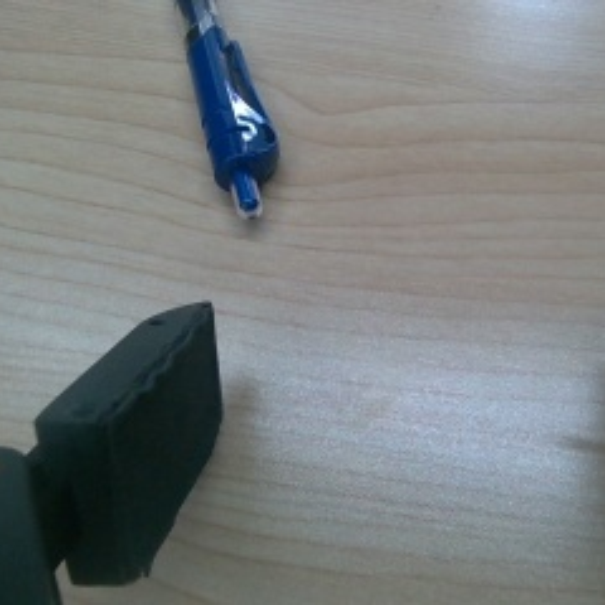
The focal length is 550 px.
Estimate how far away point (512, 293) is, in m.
0.116
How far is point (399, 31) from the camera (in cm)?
15.6
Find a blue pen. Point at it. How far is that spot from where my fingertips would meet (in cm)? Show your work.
Where the fingertips would meet: at (428, 333), depth ~ 11.2 cm
Blue pen: at (233, 104), depth ~ 13.1 cm
Forward = object depth - fingertip depth = 13.1 - 11.2 = 1.9 cm
Right of the fingertips ~ -4.5 cm
Down from the fingertips ~ -5.4 cm
Straight-line distance = sqrt(forward**2 + right**2 + down**2) = sqrt(1.9**2 + (-4.5)**2 + (-5.4)**2) = 7.3 cm
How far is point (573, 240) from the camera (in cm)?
12.3
